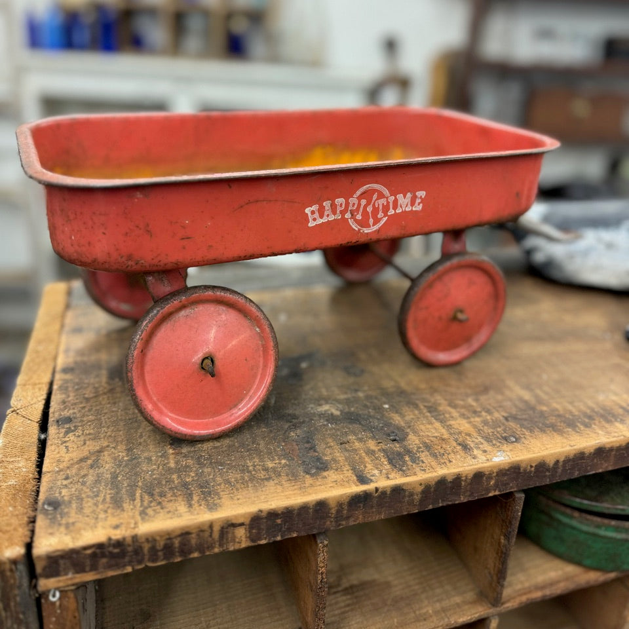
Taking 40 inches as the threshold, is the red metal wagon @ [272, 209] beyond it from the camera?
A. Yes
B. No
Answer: B.
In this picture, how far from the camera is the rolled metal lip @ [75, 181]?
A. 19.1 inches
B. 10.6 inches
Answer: A.
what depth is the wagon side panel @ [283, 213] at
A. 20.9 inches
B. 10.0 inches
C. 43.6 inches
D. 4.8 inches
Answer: A.
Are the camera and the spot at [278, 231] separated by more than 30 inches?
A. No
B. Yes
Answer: A.
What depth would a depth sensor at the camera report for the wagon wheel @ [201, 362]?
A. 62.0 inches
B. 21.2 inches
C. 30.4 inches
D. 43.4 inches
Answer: B.
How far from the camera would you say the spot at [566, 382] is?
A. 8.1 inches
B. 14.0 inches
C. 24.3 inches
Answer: C.
